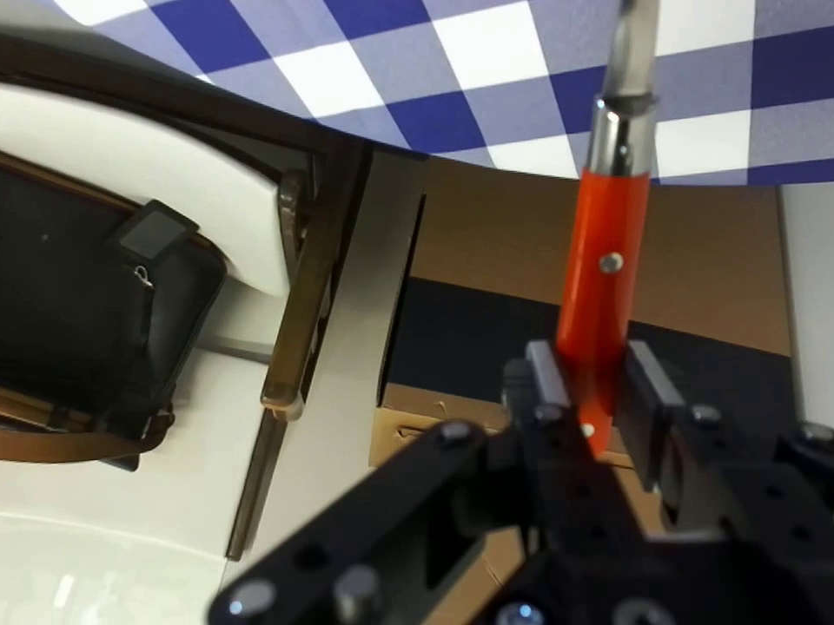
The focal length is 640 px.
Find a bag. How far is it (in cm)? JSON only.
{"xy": [61, 311], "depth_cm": 81.1}
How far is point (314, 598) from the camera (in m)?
0.082
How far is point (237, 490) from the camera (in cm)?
96.9
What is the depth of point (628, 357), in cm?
15.7
